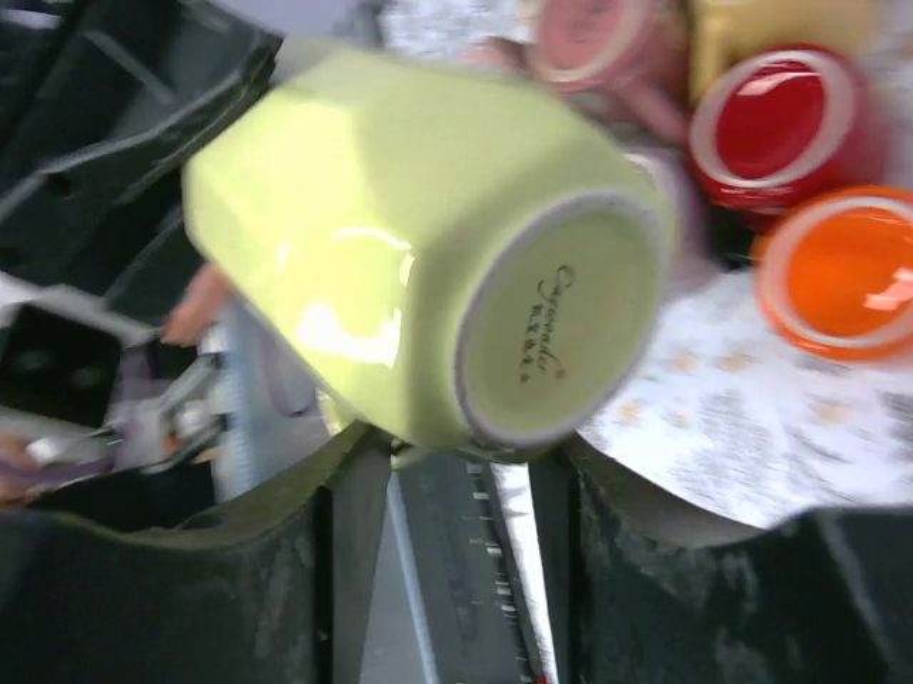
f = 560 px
Packing a shelf left to right in the order shown in the photo, does the red mug at x=791, y=127 go in before or after the small pink mug at x=619, y=50?
after

If the red mug at x=791, y=127 and the small pink mug at x=619, y=50 swapped places, would the red mug at x=791, y=127 end up farther left in the picture?
yes

If the robot must leave behind whichever item appears nearer the bottom of the photo, which of the cream mug at x=454, y=250 or the small pink mug at x=619, y=50 does it take?
the small pink mug

If a robot cleared objects in order of distance from the camera, farthest first, would the small pink mug at x=619, y=50 be cleared before the cream mug at x=454, y=250?
yes

